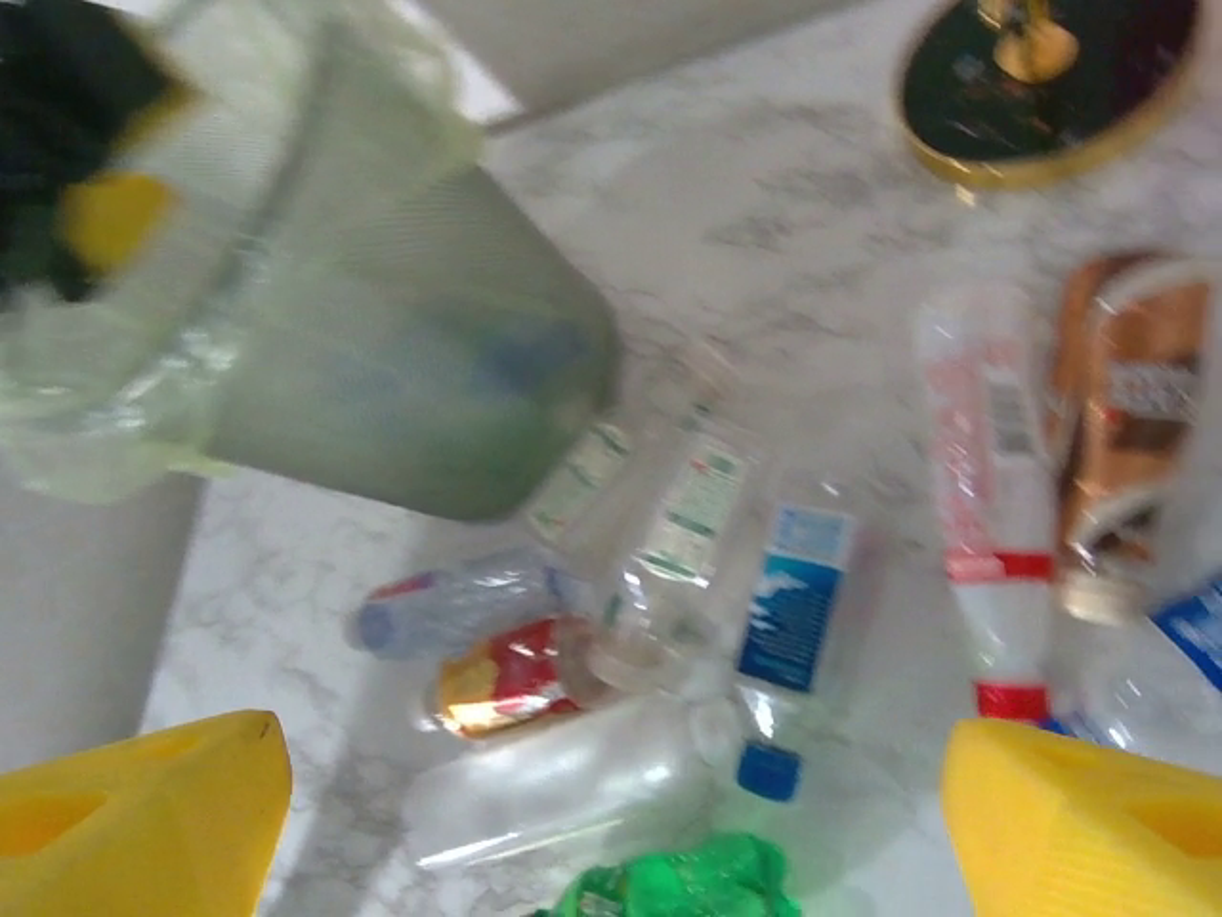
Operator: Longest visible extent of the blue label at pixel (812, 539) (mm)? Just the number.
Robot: 87
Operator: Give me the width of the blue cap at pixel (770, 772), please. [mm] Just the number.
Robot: 29
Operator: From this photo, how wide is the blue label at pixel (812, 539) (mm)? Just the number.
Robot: 38
